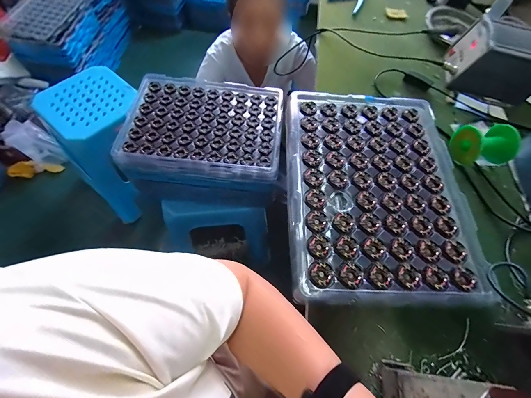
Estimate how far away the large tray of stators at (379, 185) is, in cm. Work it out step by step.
Opposite edges: (391, 97), (391, 306)
True size: about 34.5 cm
Size in the image = 306 - 97 = 209 px
Focal length: about 270 px
Distance from the camera = focal length * true size / size in the image = 270 * 34.5 / 209 = 44.6 cm
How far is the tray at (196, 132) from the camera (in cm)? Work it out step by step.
Opposite edges: (114, 141), (279, 159)
True size: about 41.7 cm
Size in the image = sqrt((279 - 114)^2 + (159 - 141)^2) = 166 px
Distance from the camera = focal length * true size / size in the image = 270 * 41.7 / 166 = 67.8 cm
